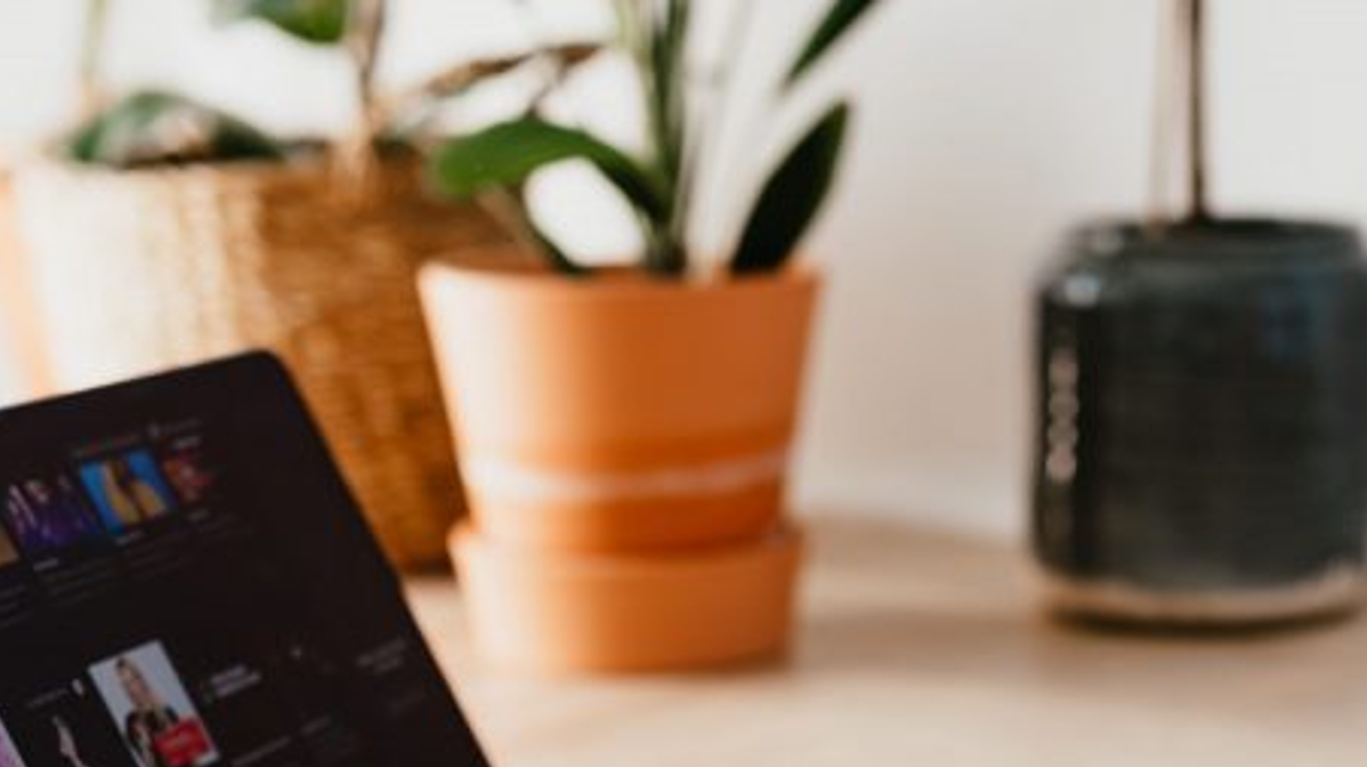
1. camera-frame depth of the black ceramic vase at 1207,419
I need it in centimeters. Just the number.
167.2
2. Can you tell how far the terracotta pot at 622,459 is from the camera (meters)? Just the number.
1.660
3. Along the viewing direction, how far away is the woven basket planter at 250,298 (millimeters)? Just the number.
1773
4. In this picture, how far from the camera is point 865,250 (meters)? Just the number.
1.963
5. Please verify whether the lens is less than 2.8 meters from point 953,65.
yes
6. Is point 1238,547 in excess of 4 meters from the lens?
no
